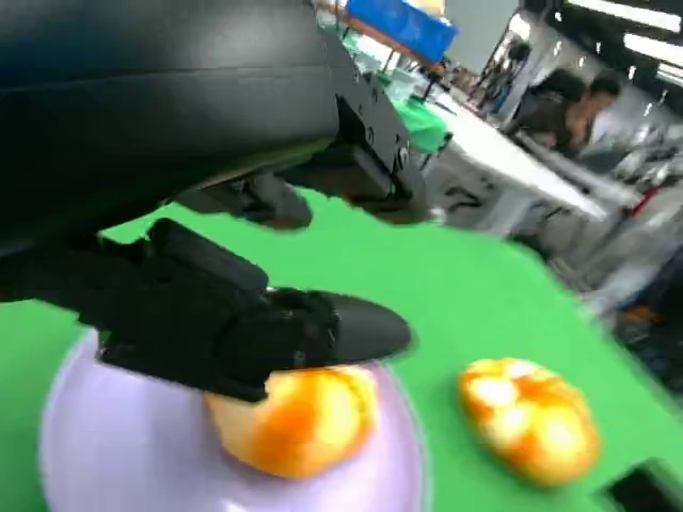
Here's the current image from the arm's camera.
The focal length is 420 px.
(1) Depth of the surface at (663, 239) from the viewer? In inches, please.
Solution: 85.7 inches
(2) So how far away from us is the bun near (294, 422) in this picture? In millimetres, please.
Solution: 202 millimetres
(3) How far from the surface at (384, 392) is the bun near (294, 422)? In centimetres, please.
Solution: 10.5 centimetres
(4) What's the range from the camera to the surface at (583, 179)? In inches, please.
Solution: 87.8 inches
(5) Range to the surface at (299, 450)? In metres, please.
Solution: 0.199 metres
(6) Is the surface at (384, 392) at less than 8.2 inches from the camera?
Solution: no
